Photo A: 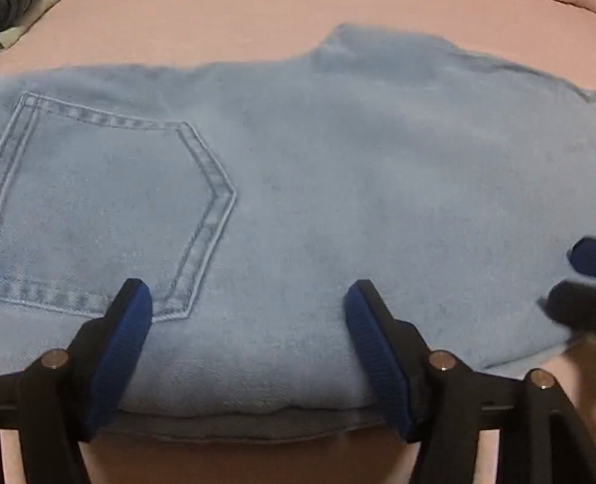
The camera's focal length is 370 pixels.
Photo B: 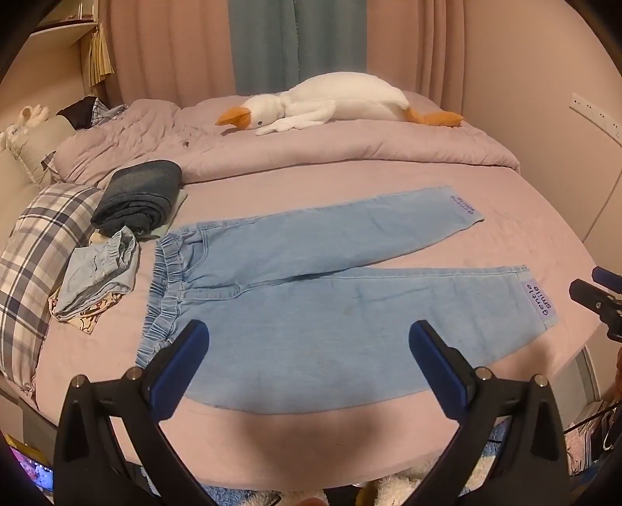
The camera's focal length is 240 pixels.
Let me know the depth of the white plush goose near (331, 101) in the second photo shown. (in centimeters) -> 66.5 centimetres
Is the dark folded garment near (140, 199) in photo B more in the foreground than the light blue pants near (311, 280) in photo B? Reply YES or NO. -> NO
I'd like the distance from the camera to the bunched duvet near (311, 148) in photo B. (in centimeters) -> 59.7 centimetres
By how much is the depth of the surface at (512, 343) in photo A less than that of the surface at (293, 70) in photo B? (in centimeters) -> 89.3 centimetres
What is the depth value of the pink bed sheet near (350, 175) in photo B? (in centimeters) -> 57.6 centimetres
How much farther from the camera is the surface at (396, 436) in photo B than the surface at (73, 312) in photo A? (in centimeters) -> 10.2 centimetres
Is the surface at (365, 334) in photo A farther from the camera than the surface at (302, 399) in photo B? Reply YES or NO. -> NO
